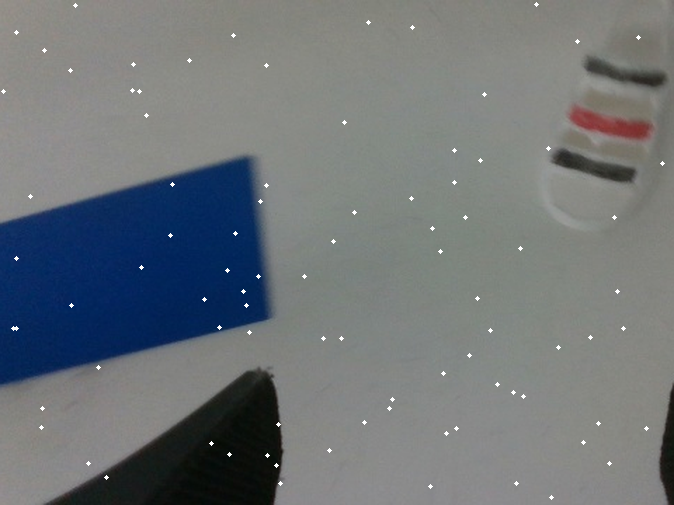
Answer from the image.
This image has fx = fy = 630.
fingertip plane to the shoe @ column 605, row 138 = 20.1 cm
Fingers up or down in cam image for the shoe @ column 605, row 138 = Up
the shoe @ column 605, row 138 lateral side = Right
